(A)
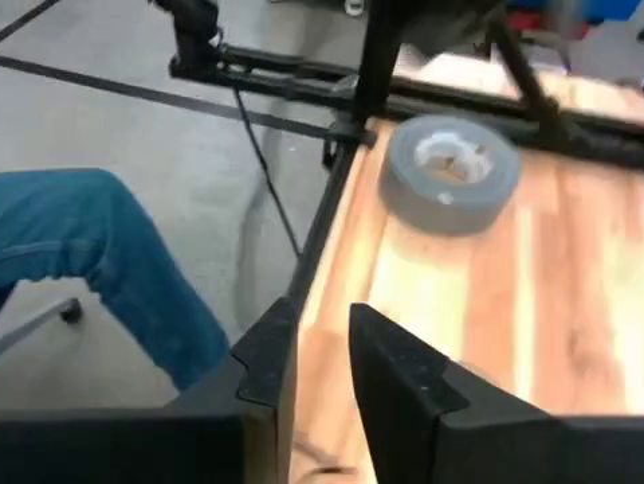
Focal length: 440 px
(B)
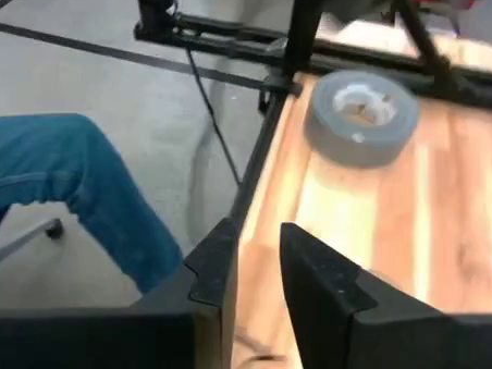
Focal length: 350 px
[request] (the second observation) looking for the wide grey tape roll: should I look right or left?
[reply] right
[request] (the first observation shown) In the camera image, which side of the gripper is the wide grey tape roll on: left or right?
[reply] right
